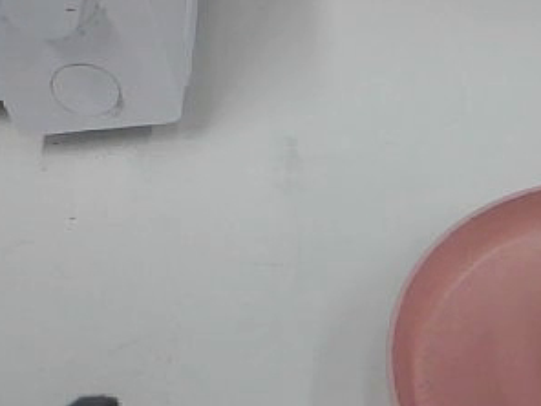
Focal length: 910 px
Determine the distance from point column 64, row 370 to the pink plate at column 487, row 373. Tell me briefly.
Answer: Straight line: 198 mm.
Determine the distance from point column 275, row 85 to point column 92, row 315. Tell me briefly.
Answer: Straight line: 187 mm.
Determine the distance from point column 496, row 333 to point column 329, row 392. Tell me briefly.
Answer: Straight line: 82 mm.
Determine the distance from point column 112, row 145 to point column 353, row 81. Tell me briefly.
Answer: Straight line: 148 mm.
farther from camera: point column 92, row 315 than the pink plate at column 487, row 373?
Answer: Yep
